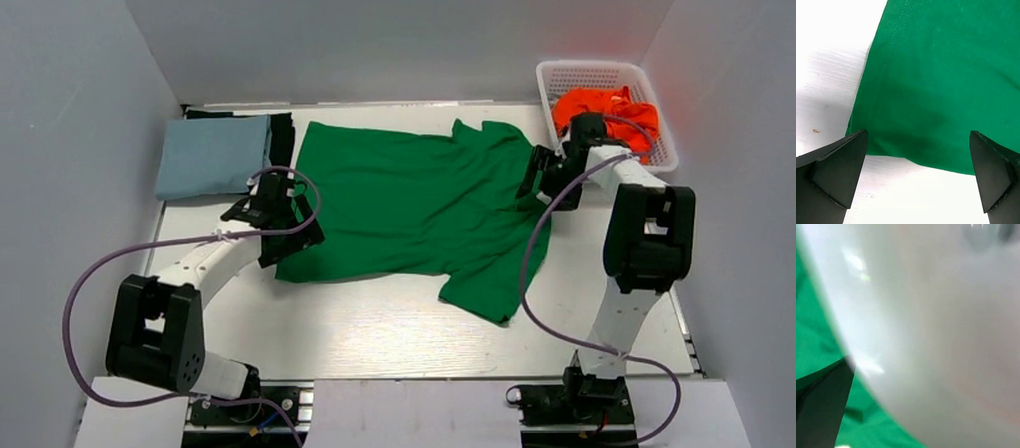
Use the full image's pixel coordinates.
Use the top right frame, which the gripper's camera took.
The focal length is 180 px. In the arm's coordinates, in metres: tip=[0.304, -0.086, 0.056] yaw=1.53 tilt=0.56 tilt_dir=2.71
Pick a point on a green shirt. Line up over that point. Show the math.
Green shirt: at (973, 79)
Where the gripper would land: (909, 115)
Error right in the picture ~ 0.068 m
Error up in the picture ~ 0.035 m
Picture right, in the arm's axes = (cos(yaw), sin(yaw)) = (cos(1.53), sin(1.53)) = (0.041, 0.999)
Picture up, in the arm's axes = (-sin(yaw), cos(yaw)) = (-0.999, 0.041)
Move = error right * picture right + error up * picture up = 0.068 * (0.041, 0.999) + 0.035 * (-0.999, 0.041) = (-0.032, 0.069) m
New position = tip + move = (0.304, -0.086) + (-0.032, 0.069) = (0.272, -0.017) m
Distance to move = sqrt((-0.032)**2 + 0.069**2) = 0.076 m
Lined up to begin with (within 0.02 m)? 0.076 >= 0.02, so no
